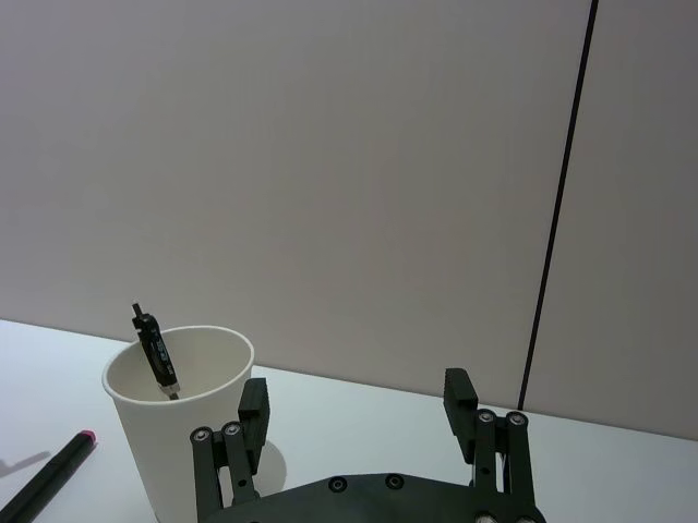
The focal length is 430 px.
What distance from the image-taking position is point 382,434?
37.5 cm

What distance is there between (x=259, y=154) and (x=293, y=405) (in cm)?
23.5

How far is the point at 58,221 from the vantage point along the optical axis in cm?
46.8

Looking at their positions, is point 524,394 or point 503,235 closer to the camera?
point 503,235

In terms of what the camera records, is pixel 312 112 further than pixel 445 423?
No

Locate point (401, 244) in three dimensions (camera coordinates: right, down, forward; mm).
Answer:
(48, -15, 367)

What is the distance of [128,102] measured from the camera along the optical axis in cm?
38.8

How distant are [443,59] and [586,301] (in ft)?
0.713

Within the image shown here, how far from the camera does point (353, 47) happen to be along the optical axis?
316mm

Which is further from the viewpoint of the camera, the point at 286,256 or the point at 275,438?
the point at 286,256

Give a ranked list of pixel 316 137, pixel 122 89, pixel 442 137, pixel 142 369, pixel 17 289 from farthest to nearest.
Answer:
1. pixel 17 289
2. pixel 122 89
3. pixel 316 137
4. pixel 442 137
5. pixel 142 369

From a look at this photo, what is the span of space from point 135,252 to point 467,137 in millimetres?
353

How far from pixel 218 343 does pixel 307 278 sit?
4.90 inches

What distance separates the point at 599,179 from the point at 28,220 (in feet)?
1.853

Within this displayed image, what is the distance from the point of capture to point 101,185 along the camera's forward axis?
43.4 cm

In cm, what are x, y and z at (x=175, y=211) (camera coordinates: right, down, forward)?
(-16.8, -4.9, 42.1)

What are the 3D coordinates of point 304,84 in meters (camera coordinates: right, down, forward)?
(-0.032, -0.140, 0.337)

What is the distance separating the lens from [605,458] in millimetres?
351

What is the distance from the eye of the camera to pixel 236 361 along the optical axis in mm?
297

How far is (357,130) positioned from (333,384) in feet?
0.822

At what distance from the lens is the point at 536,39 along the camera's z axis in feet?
0.925

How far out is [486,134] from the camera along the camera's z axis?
1.028 feet

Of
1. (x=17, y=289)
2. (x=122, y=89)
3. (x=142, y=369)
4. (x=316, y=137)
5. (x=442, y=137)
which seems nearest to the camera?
(x=142, y=369)
